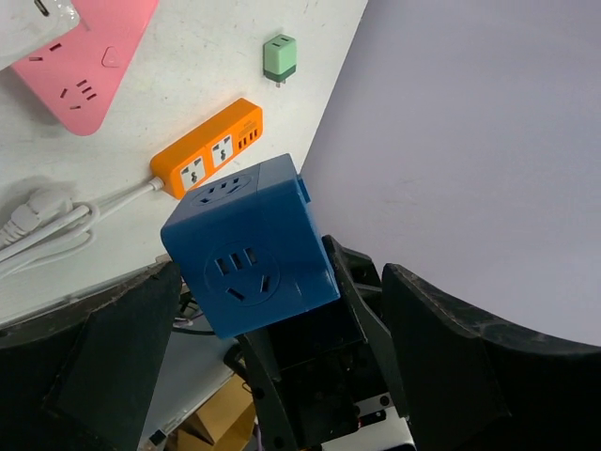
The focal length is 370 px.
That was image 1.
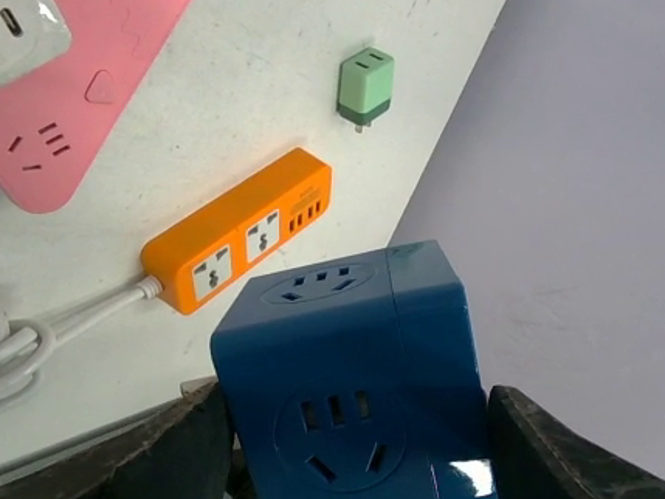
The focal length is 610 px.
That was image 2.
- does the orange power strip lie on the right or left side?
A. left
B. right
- A. left
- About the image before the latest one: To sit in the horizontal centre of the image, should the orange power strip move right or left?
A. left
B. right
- B. right
